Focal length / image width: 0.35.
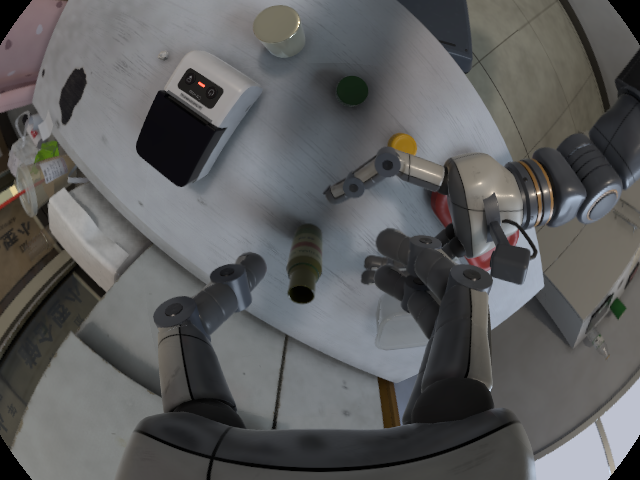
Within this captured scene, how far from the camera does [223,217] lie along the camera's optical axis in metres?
0.27

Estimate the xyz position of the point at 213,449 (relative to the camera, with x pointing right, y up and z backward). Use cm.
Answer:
(-1.7, -3.3, -2.2)

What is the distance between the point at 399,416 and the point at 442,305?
60.1 cm

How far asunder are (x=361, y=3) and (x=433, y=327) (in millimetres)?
290

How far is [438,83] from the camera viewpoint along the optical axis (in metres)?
0.18

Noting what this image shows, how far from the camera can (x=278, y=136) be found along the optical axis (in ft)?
0.73

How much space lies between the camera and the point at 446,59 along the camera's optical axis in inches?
6.50

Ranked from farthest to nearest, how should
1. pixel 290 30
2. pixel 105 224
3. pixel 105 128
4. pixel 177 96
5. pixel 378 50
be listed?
pixel 105 224 > pixel 105 128 > pixel 378 50 > pixel 177 96 > pixel 290 30

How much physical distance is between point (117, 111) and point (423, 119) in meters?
0.40

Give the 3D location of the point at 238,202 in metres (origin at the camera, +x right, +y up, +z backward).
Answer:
(-0.100, 0.046, -0.262)

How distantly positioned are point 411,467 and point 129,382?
10.76 inches

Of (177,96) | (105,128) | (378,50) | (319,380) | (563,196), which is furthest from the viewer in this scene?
(319,380)

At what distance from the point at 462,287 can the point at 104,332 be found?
33.5 cm

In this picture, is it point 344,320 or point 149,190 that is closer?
point 149,190

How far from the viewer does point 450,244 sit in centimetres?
17.6

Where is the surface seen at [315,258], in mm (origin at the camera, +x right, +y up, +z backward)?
(-4, -18, -215)

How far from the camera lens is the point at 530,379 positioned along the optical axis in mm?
671

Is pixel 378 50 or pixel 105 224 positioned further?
pixel 105 224

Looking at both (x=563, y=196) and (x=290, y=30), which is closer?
(x=563, y=196)

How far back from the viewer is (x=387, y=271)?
0.402ft

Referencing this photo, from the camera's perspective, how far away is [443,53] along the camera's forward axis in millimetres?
162

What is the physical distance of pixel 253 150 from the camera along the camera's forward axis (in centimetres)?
23.0

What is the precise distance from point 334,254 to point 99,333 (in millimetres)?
325
